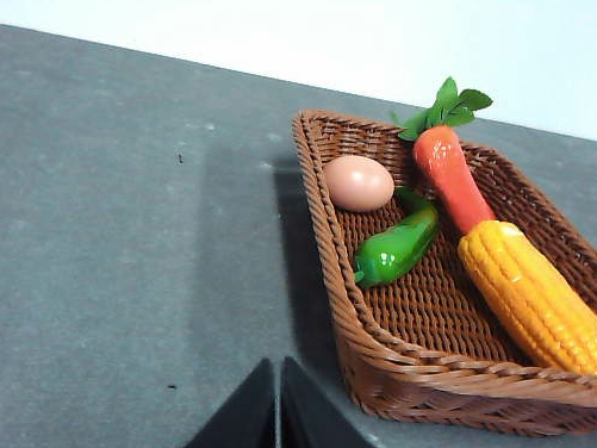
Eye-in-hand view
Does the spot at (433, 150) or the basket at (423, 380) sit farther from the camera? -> spot at (433, 150)
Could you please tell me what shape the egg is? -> Oval and rounded
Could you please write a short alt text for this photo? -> A brown woven basket holding an egg, a green pepper, a carrot and corn sits on a grey surface.
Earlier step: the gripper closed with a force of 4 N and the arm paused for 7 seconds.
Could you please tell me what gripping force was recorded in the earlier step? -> 4 N
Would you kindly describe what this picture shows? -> The picture shows a wicker basket with several food items in it on a grey tabletop, with the dark tips of a gripper visible at the bottom edge.
